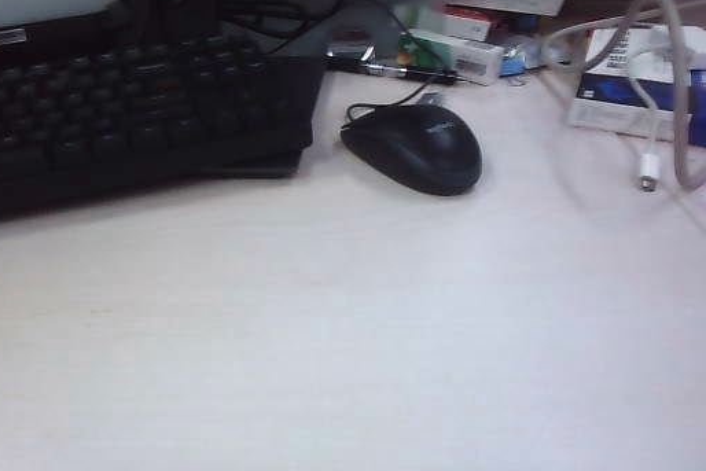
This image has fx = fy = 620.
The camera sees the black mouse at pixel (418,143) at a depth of 0.393 meters.
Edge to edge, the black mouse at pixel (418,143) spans 0.058 meters.
